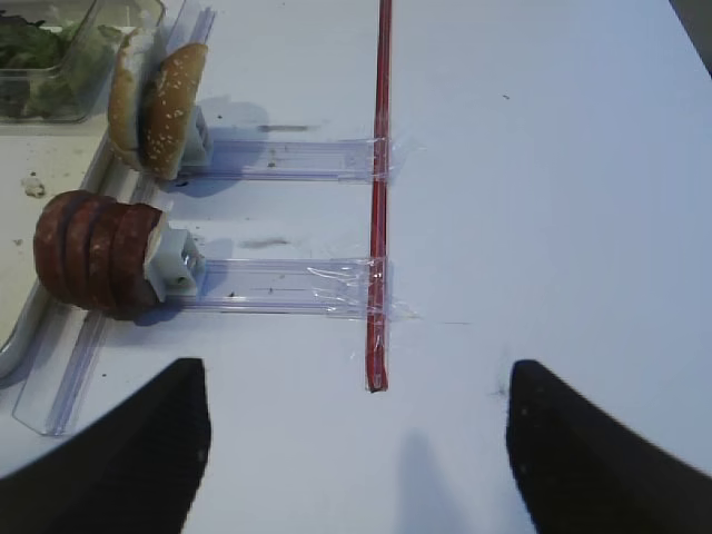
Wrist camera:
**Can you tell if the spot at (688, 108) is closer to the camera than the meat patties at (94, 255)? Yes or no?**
no

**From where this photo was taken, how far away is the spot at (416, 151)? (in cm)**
I'd estimate 38.9 cm.

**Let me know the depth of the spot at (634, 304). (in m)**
Looks like 0.314 m.

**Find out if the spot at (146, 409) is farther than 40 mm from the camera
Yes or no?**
yes

